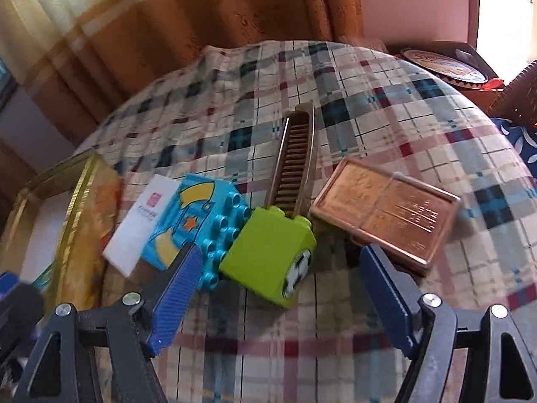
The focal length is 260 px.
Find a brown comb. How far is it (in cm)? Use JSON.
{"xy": [294, 162], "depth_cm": 16.2}
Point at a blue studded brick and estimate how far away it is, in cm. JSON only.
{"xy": [201, 225], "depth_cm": 13.4}
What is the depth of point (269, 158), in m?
0.189
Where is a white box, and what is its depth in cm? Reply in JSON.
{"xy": [140, 225], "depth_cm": 15.5}
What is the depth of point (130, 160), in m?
0.249
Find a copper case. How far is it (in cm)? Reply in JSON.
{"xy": [386, 213], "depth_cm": 11.9}
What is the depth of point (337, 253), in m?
0.132
